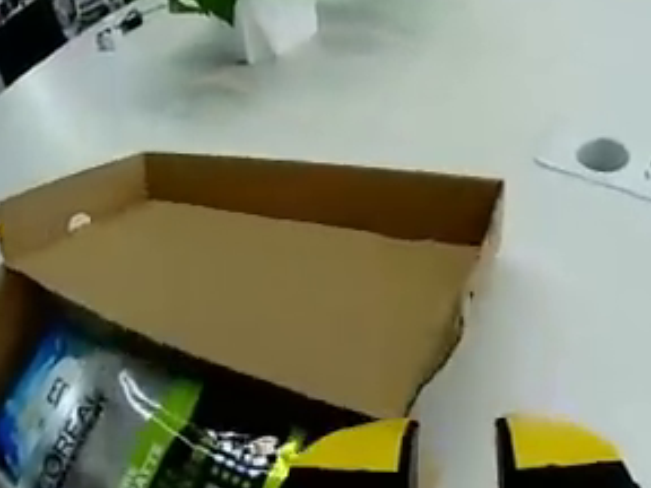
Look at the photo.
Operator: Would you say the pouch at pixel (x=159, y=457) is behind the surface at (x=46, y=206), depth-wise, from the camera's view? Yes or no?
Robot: no
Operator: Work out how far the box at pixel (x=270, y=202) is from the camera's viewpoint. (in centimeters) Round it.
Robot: 33
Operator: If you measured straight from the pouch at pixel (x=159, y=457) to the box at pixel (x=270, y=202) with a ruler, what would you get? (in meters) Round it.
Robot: 0.19
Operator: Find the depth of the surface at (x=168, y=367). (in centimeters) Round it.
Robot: 21
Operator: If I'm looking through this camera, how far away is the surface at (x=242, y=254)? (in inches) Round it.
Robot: 11
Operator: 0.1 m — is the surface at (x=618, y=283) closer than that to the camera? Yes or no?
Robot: no
